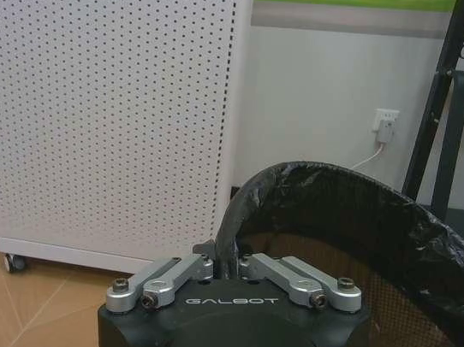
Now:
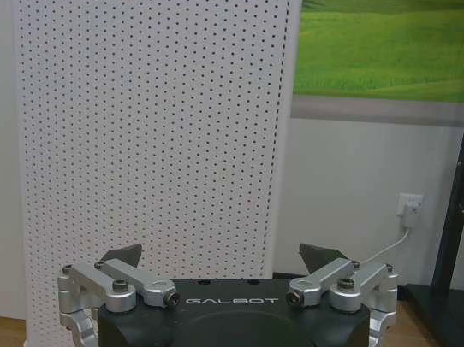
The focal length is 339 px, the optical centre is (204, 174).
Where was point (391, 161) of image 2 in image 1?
[370, 74]
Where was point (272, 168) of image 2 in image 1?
[233, 26]
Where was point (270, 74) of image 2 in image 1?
out of view
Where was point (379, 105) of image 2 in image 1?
[362, 14]
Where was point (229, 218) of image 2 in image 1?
[190, 80]
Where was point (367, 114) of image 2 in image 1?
[349, 23]
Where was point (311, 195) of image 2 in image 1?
[288, 109]
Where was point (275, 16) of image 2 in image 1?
out of view
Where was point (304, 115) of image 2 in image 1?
[284, 24]
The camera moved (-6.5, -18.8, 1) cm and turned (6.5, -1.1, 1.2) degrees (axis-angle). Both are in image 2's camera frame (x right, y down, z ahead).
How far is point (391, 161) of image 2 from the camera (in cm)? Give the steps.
Same point in image 1: (370, 74)
Lens distortion: small
Corrected for the turn = (370, 74) rotated by (-6.5, 1.1, -1.2) degrees = (372, 110)
Parallax in y = 110 − 161 = -51 px
Pixels from centre = 110 − 174 = -64 px
Depth = (focal length × move down − pixels from centre × move ahead) ÷ parallax = (339 × (-18.8) − (-64) × 1) ÷ (-51) = (-6373.2 − (-64)) ÷ (-51) = -6309.2 ÷ (-51) = 123.7 cm
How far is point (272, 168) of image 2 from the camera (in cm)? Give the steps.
Same point in image 1: (233, 26)
Lens distortion: small
Corrected for the turn = (233, 26) rotated by (-6.5, 1.1, -1.2) degrees = (236, 69)
Parallax in y = 69 − 168 = -99 px
Pixels from centre = 69 − 174 = -105 px
Depth = (focal length × move down − pixels from centre × move ahead) ÷ parallax = (339 × (-18.8) − (-105) × 1) ÷ (-99) = (-6373.2 − (-105)) ÷ (-99) = -6268.2 ÷ (-99) = 63.3 cm
